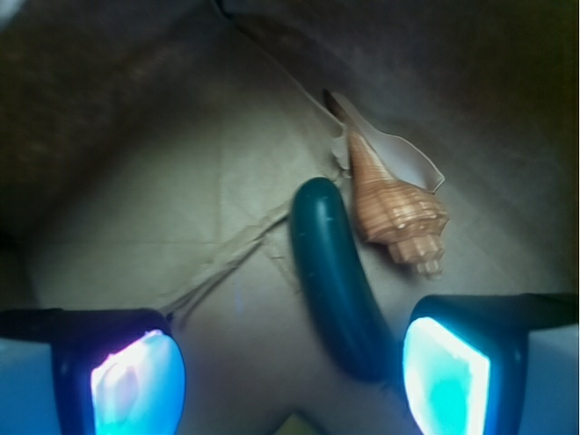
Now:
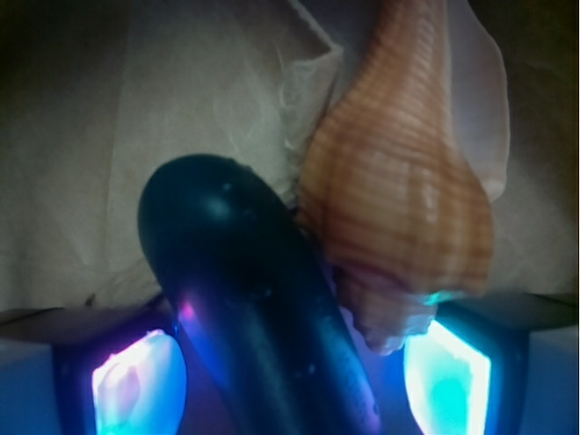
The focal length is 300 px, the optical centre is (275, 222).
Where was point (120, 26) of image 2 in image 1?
[216, 116]
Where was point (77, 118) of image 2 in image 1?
[197, 164]
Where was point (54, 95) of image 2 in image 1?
[181, 153]
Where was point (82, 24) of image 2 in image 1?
[193, 115]
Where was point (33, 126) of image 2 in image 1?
[168, 170]
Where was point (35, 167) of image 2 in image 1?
[172, 192]
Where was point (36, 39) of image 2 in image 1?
[163, 123]
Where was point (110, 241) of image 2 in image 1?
[222, 226]
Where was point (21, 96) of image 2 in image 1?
[157, 154]
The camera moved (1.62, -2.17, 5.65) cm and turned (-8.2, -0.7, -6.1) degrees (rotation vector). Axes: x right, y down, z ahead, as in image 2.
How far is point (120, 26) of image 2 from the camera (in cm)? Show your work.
In image 1: (216, 116)
Lens distortion: too large to triangulate
Depth ~ 6.1 cm
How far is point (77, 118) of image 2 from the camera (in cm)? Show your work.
In image 1: (197, 164)
Lens distortion: too large to triangulate
Depth ~ 6.3 cm
